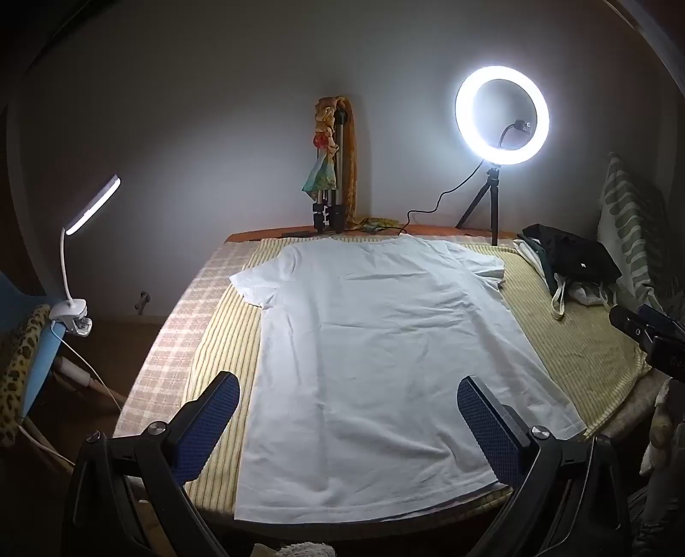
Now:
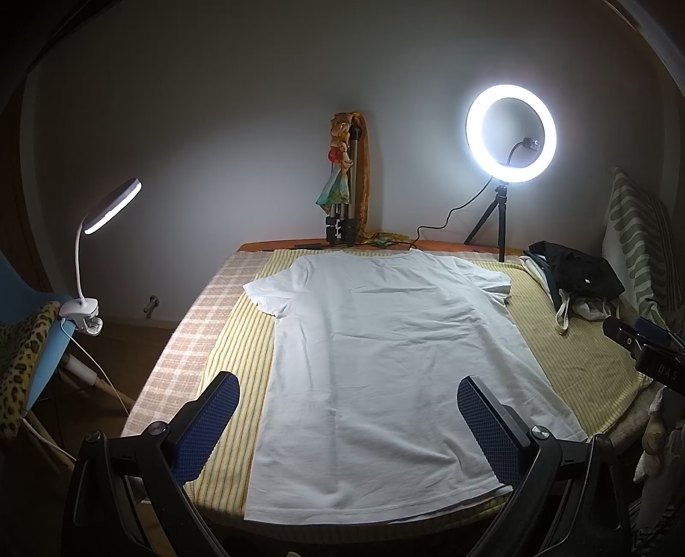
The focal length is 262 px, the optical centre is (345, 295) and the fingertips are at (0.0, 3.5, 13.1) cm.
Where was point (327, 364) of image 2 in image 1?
[315, 356]
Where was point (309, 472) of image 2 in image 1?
[299, 469]
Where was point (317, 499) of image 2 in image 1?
[307, 497]
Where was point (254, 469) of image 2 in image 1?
[243, 466]
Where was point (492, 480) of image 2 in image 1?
[488, 474]
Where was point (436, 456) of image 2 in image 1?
[429, 450]
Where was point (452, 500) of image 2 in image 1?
[447, 496]
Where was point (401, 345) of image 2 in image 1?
[391, 334]
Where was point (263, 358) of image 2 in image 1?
[250, 351]
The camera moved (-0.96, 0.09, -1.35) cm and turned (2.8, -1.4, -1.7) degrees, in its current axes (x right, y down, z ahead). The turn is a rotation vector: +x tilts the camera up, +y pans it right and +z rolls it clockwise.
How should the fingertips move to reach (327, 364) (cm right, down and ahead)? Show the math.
Match in image 1: (315, 356)
Lens distortion: small
Corrected for the turn = (315, 356) rotated by (-2.8, 1.4, 1.7) degrees = (319, 369)
Shift in x = 319 - 327 = -8 px, too small to triangulate
Estimated depth ≈ 34.0 cm
Right of the camera ≈ -2.3 cm
Down from the camera ≈ 9.3 cm
Offset = (right, down, depth) - fingertips = (-2.3, 9.3, 34.0) - (0.0, 3.5, 13.1) = (-2.3, 5.8, 20.9) cm
Between the fingers? no
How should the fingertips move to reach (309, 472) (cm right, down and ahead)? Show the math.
Match in image 1: (299, 469)
Lens distortion: too large to triangulate
Estimated depth ≈ 22.0 cm
Right of the camera ≈ -3.6 cm
Down from the camera ≈ 18.0 cm
Offset = (right, down, depth) - fingertips = (-3.6, 18.0, 22.0) - (0.0, 3.5, 13.1) = (-3.6, 14.5, 8.9) cm
Between the fingers? no
